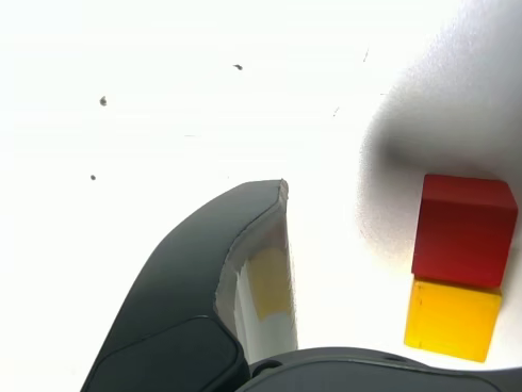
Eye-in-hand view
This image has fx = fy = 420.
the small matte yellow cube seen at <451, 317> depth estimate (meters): 0.203
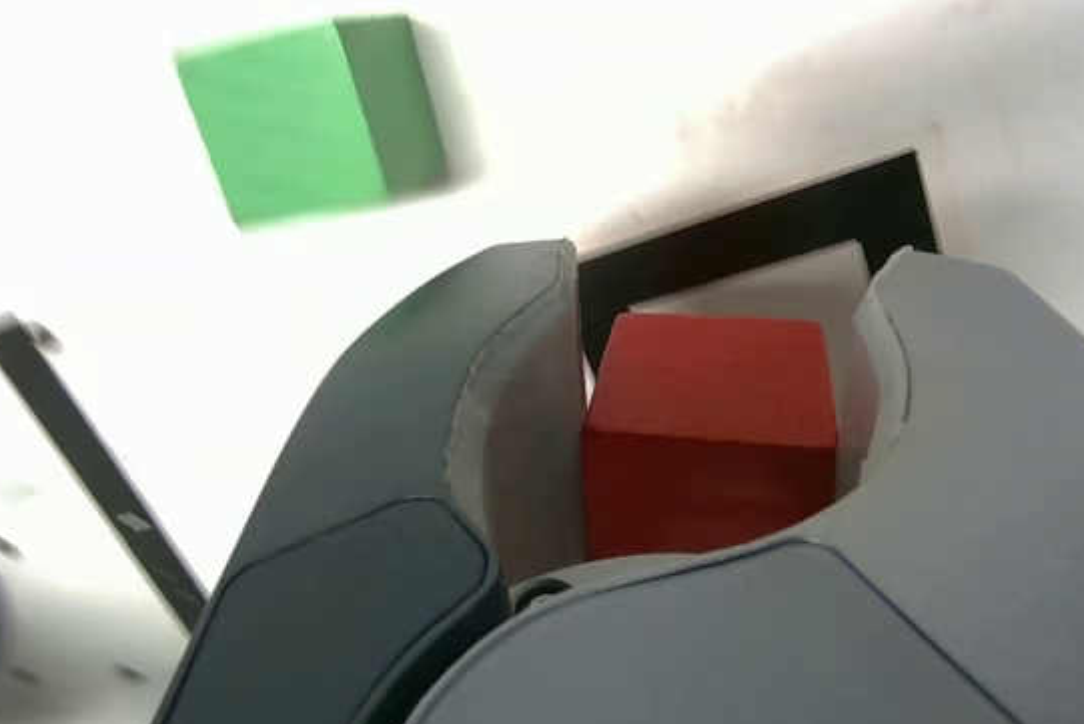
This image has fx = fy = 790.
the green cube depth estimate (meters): 0.166
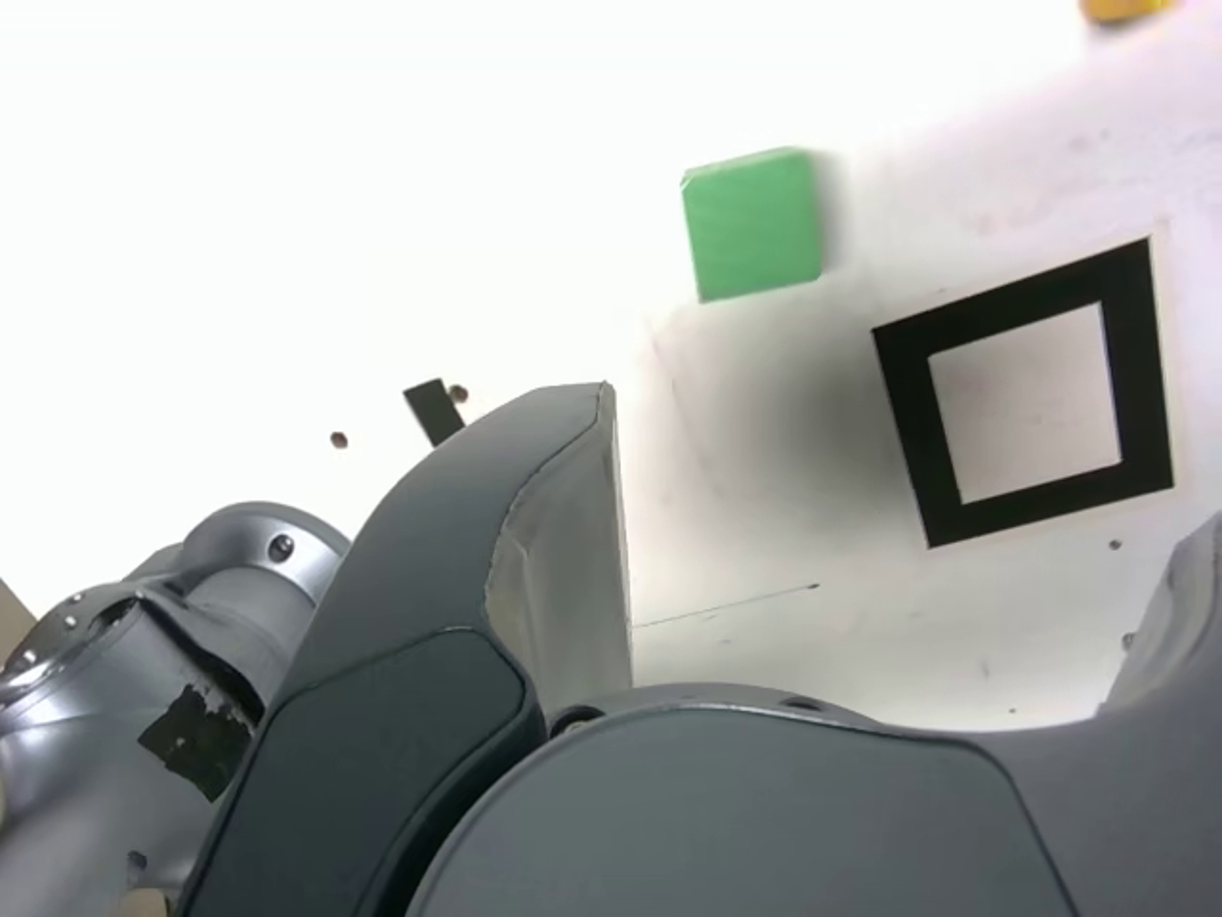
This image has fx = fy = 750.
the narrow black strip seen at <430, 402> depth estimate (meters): 0.325
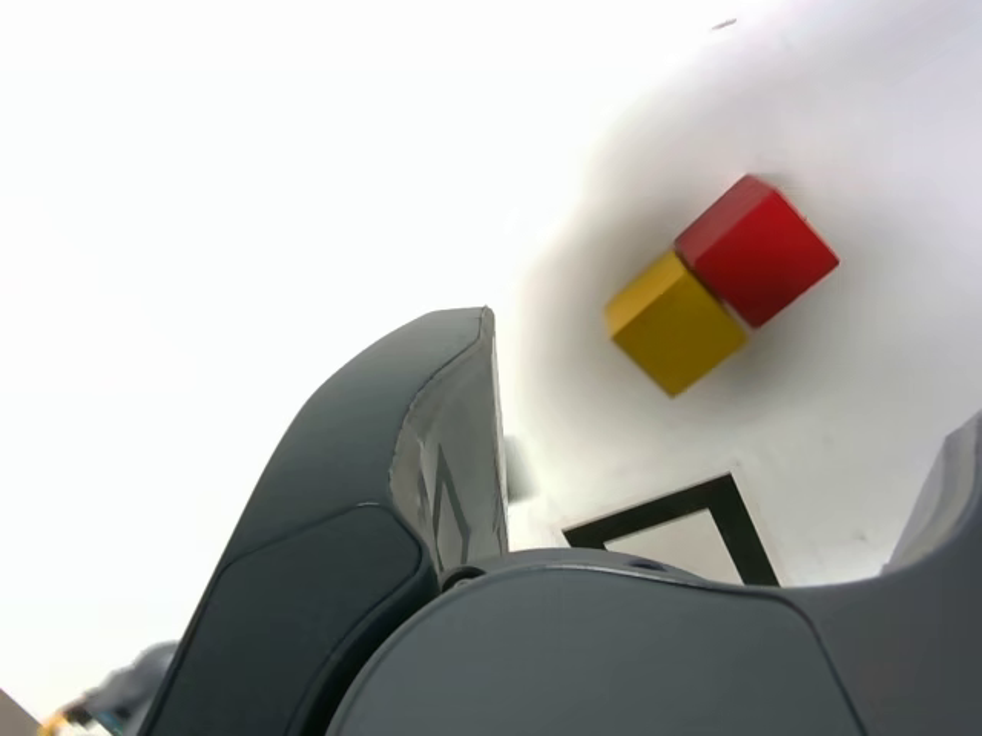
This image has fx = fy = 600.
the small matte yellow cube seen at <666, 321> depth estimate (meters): 0.241
